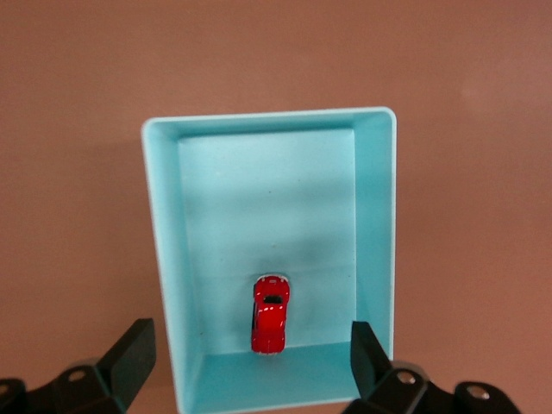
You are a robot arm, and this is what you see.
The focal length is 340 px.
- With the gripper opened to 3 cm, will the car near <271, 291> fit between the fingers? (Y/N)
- N
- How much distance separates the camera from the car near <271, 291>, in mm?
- That's 419 mm.
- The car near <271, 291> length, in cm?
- About 10.3 cm.
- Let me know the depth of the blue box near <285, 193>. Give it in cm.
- 42.6 cm, roughly.
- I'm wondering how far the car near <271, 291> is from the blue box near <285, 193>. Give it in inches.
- Roughly 4.9 in in a straight line.
